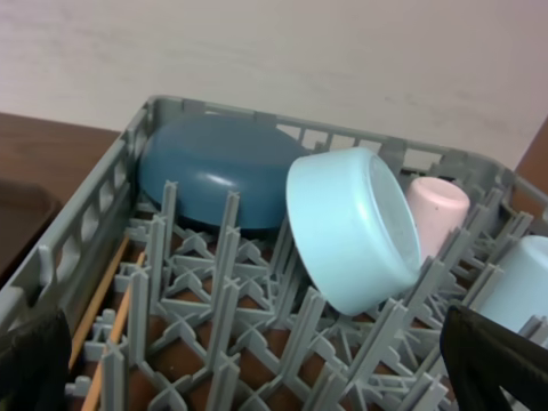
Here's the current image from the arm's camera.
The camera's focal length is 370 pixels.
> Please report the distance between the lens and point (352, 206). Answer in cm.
22 cm
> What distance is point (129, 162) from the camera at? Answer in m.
0.35 m
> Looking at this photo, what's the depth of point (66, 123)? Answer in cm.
55 cm
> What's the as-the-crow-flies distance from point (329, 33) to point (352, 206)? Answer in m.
0.41 m
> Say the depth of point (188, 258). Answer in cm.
34 cm
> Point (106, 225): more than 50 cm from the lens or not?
no
